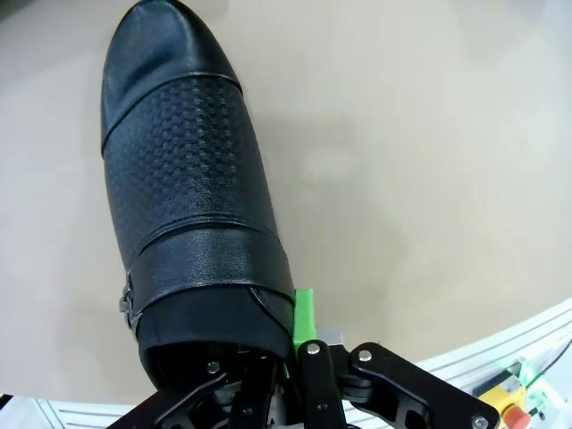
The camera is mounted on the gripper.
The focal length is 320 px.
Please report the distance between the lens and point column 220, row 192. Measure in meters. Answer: 0.127 meters
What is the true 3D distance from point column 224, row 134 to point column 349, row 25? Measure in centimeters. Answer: 11.4 centimeters
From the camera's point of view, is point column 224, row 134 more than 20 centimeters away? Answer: no
